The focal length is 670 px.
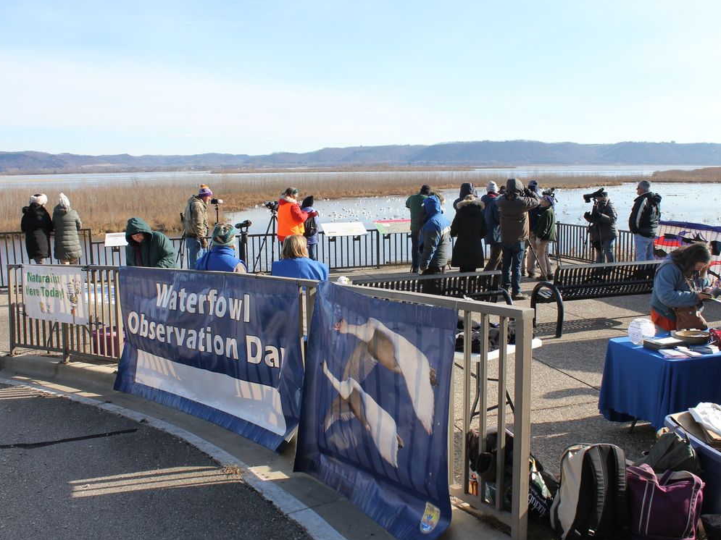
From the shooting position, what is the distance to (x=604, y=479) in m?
3.34

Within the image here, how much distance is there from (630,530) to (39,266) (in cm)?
668

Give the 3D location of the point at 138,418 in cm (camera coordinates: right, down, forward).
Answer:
(-199, 133, 603)

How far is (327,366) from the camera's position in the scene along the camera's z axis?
439cm

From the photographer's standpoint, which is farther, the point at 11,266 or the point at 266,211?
the point at 266,211

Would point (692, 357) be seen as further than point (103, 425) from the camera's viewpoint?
No

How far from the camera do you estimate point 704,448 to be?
3.62 m

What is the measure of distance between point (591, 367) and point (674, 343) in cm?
207

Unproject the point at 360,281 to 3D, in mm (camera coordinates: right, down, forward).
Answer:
(1, 144, 8070)

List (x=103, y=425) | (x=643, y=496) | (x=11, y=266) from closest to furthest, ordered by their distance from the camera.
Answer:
(x=643, y=496), (x=103, y=425), (x=11, y=266)

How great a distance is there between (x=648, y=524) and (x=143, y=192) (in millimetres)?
46293

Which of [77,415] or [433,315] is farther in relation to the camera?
[77,415]

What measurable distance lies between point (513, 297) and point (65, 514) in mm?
7751

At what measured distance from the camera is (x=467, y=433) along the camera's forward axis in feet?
12.2

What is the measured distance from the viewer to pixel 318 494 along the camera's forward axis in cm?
443

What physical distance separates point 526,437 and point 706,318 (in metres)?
7.11

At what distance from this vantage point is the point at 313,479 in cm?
463

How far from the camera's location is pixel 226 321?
18.1 feet

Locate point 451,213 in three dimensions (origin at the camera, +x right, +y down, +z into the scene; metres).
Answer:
(4.67, -2.93, 34.49)

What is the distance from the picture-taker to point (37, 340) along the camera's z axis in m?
7.68

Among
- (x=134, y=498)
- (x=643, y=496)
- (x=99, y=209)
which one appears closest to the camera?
(x=643, y=496)

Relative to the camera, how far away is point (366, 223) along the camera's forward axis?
29.3 meters

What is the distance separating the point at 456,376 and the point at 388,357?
307 cm
